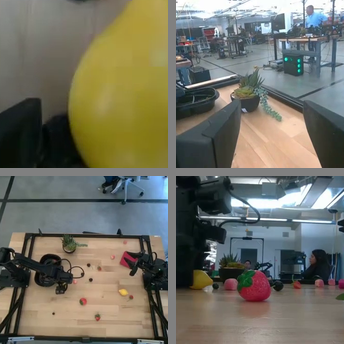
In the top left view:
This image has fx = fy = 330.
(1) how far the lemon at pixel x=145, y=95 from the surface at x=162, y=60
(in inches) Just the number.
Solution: 0.4
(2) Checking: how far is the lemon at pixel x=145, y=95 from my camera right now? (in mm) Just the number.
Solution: 89
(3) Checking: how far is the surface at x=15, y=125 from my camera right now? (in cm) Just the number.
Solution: 8.6
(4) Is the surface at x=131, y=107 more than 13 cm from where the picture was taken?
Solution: No
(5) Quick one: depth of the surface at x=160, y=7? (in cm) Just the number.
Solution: 9.3
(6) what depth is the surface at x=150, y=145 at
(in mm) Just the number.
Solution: 92
